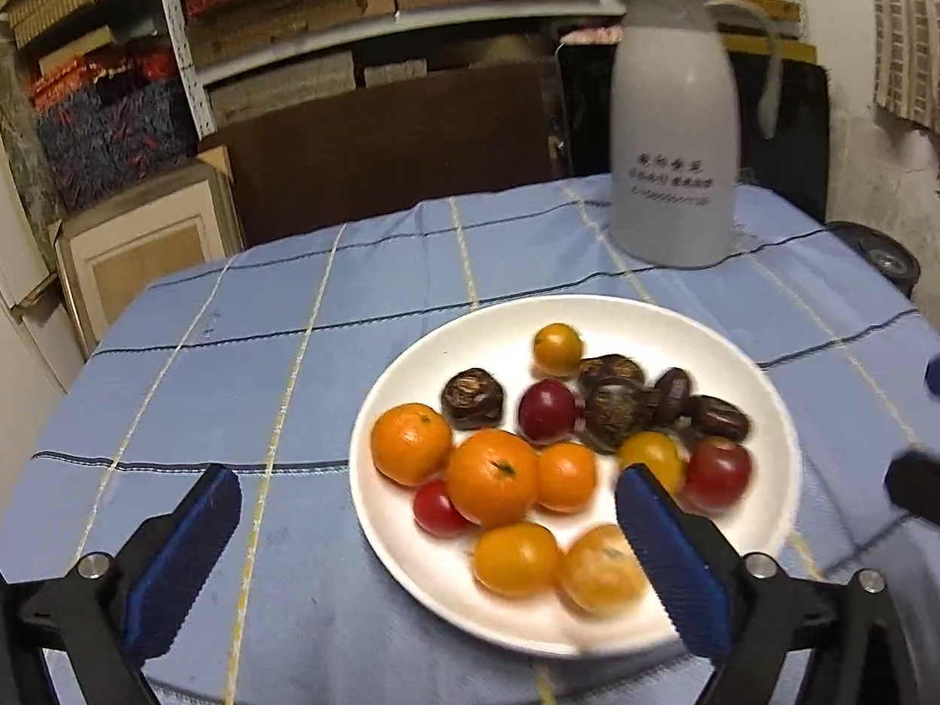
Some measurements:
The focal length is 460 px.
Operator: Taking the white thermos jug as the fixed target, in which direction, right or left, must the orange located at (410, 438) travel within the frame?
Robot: right
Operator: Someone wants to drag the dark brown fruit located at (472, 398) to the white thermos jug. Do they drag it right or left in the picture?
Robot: right
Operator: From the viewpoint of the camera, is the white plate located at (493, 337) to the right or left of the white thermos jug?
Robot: left
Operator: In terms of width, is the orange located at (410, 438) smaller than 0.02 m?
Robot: no
